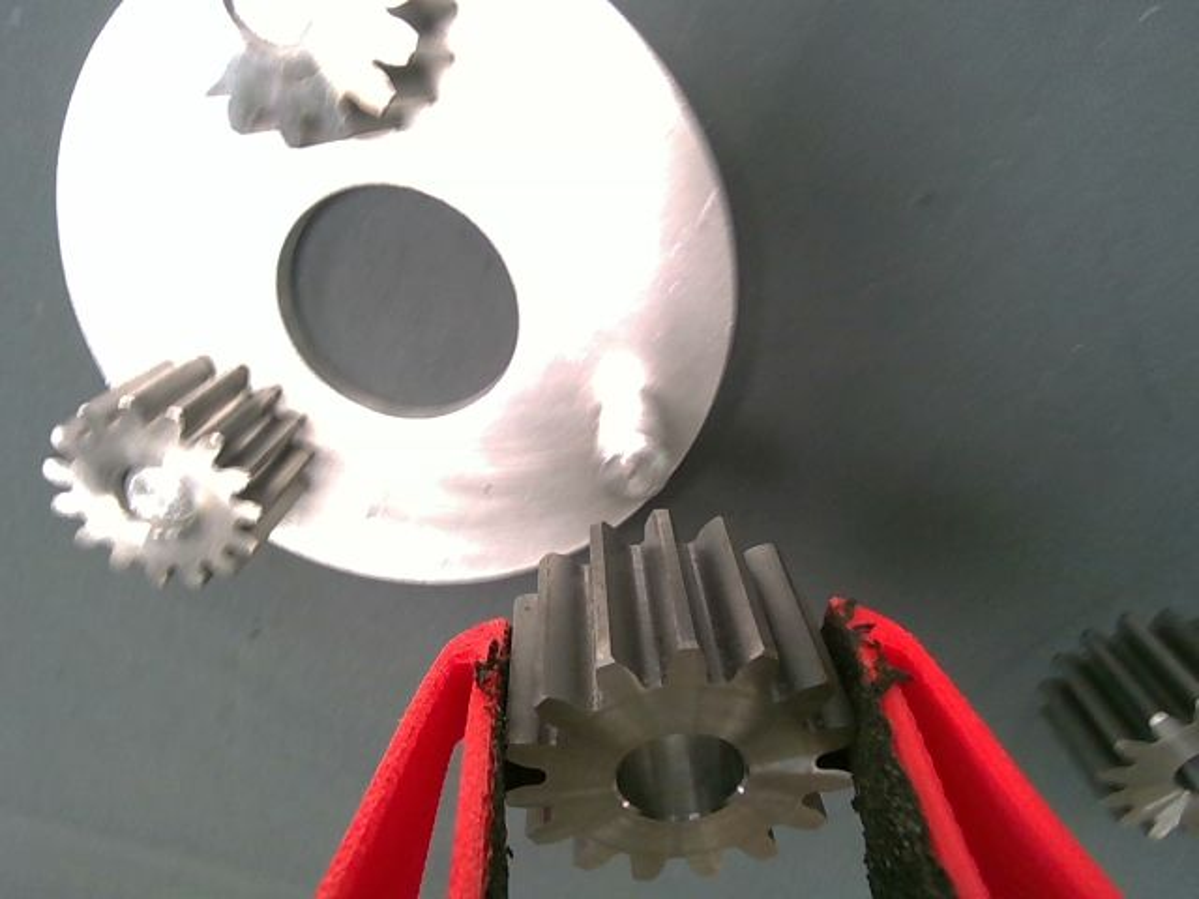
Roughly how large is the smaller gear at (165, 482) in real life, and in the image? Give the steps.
Real size ≈ 4.7 cm
Opposite edges: (91, 546), (276, 388)
Apparent size = sqrt((276 - 91)^2 + (546 - 388)^2) = 243 px
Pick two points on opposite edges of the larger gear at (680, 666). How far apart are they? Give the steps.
Real size ≈ 4.0 cm
Opposite edges: (680, 544), (680, 856)
Apparent size = 856 - 544 = 312 px
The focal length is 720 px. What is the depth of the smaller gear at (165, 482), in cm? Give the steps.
Distance from the camera = focal length * real size / apparent size = 720 * 4.7 / 243 = 13.9 cm
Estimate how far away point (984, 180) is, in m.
0.144
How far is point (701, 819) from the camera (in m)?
0.090
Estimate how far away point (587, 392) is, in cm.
15.5
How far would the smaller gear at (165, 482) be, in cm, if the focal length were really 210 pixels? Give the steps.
Distance from the camera = focal length * real size / apparent size = 210 * 4.7 / 243 = 4.1 cm
